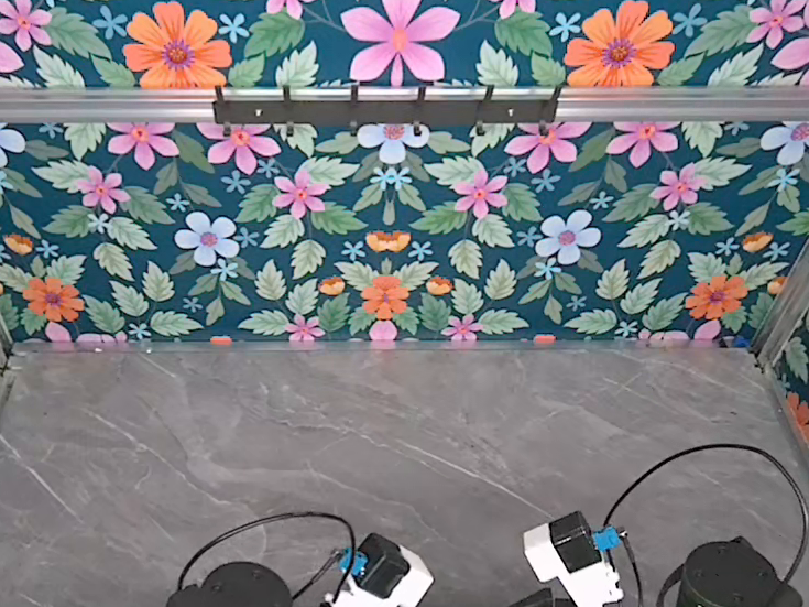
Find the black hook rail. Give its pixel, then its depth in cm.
(421, 110), 93.3 cm
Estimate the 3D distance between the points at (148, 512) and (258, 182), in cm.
45.5
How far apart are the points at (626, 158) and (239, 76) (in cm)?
49.7
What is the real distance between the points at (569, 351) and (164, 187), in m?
0.639
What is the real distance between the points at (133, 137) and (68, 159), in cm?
9.3
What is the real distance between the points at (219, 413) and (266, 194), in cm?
31.0
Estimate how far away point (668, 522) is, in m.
1.037
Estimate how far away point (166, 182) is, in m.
1.050
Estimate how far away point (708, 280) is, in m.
1.179
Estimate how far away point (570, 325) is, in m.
1.245
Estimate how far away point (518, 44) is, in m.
0.913
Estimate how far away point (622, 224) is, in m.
1.107
